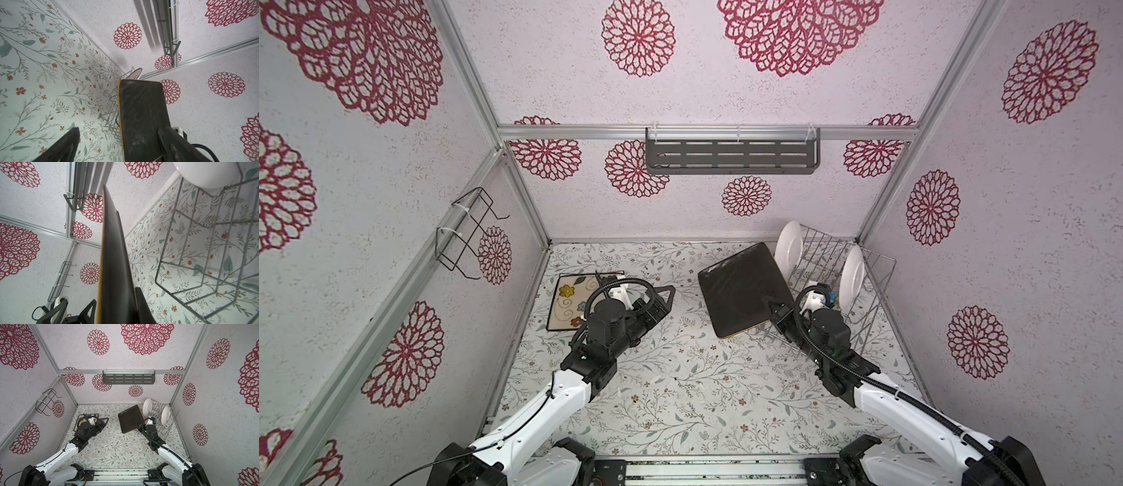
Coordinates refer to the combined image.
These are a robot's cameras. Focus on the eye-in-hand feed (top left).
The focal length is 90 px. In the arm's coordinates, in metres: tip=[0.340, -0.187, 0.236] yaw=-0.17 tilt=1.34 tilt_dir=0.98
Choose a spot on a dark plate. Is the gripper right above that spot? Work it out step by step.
Dark plate: pixel (140, 115)
Where the gripper would land: (23, 142)
Gap right in the image ≈ 0.157 m
Gap up in the image ≈ 0.060 m
Image right, in the arm's axes = (cos(yaw), sin(yaw)) = (cos(-0.17), sin(-0.17)) = (0.986, -0.169)
Image up, in the arm's axes = (-sin(yaw), cos(yaw)) = (0.169, 0.986)
Move = gap right × image right + gap up × image up = 0.157 × (0.986, -0.169) + 0.060 × (0.169, 0.986) = (0.165, 0.033) m
Target = tip + move = (0.340, -0.187) + (0.165, 0.033) = (0.505, -0.154) m
Length of the move = √(0.165² + 0.033²) = 0.168 m
Lined up (within 0.02 m)? 0.168 ≥ 0.02, so no
